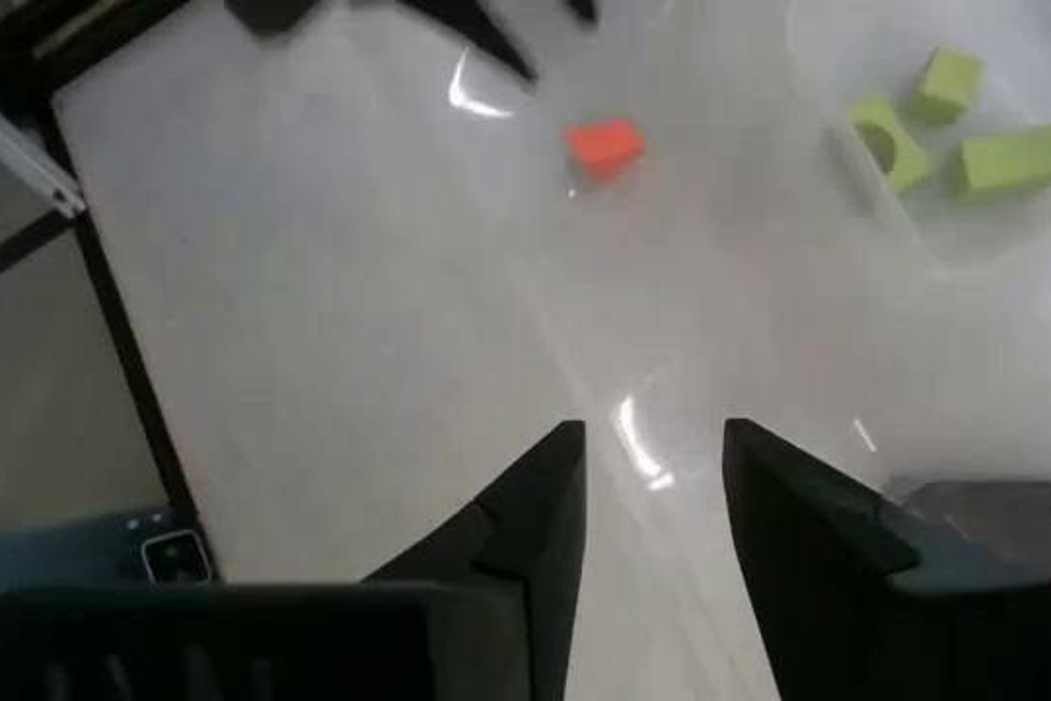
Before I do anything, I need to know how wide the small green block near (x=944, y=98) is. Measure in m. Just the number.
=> 0.032
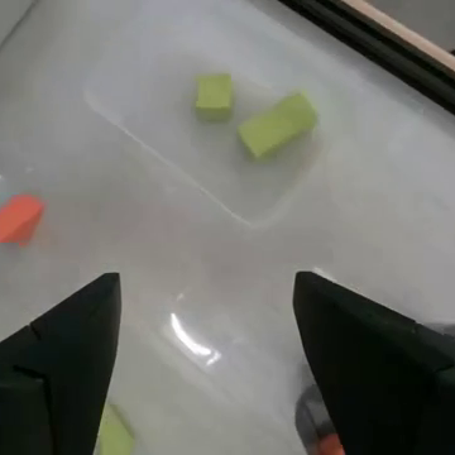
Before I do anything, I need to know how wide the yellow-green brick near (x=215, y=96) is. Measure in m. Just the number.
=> 0.028
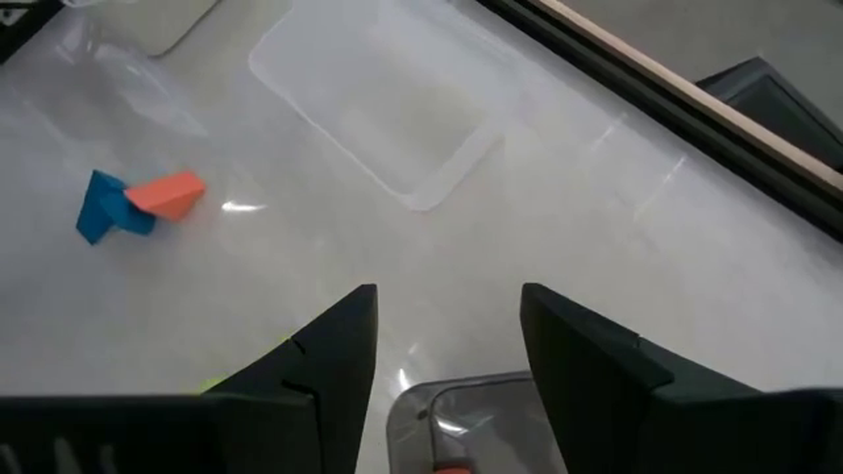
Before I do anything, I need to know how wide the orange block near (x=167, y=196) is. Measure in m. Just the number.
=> 0.038
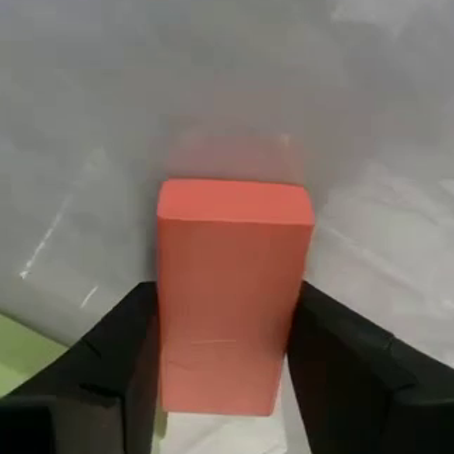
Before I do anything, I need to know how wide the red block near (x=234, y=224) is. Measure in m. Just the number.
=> 0.028
